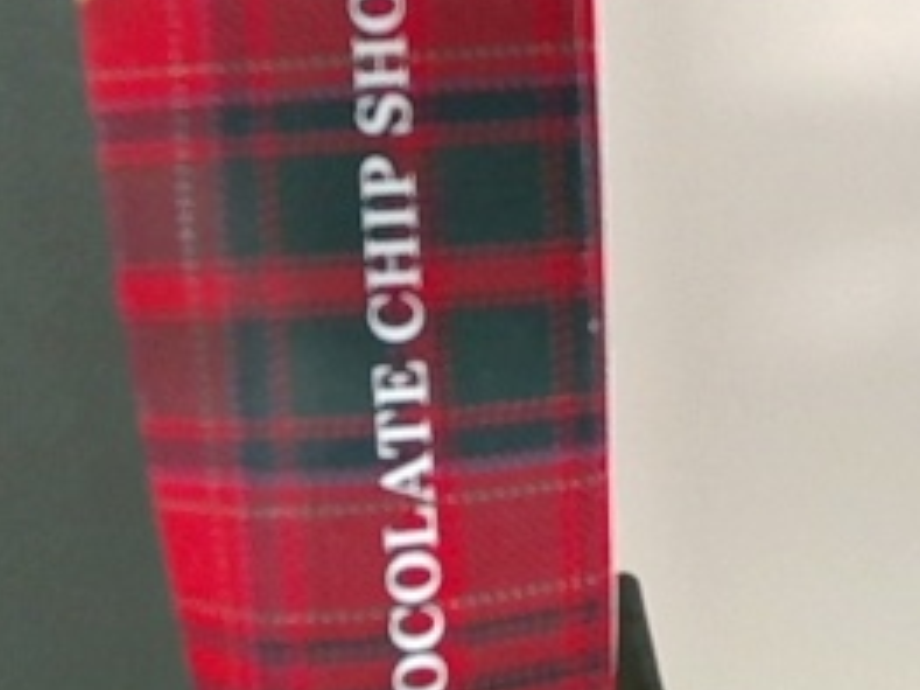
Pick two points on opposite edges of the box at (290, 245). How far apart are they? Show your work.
True size ≈ 3.8 cm
Opposite edges: (113, 251), (599, 236)
Apparent size = √((599 − 113)² + (251 − 236)²) = 486 px
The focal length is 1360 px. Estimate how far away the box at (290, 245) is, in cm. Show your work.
Depth = focal length × true size / apparent size = 1360 × 3.8 / 486 = 10.6 cm
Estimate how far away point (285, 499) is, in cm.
10.8
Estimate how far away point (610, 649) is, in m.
0.12
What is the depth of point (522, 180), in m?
0.11
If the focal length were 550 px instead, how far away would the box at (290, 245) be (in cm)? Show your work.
Depth = focal length × true size / apparent size = 550 × 3.8 / 486 = 4.3 cm
